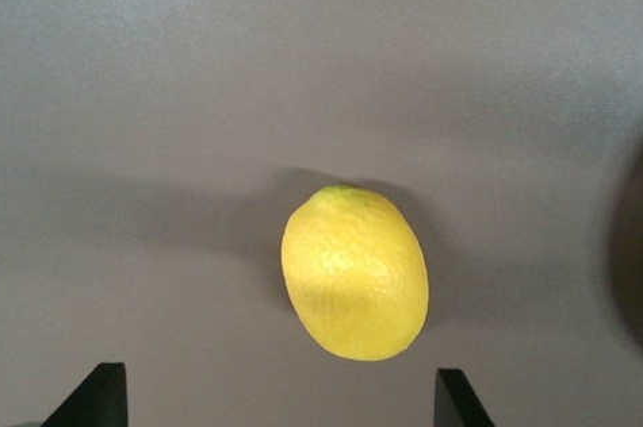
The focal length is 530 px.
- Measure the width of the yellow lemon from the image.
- The yellow lemon has a width of 6.0 cm.
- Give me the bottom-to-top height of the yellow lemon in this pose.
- In this pose, the height of the yellow lemon is 6.0 cm.
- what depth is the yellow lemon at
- The estimated depth of the yellow lemon from the camera is 21.2 cm.
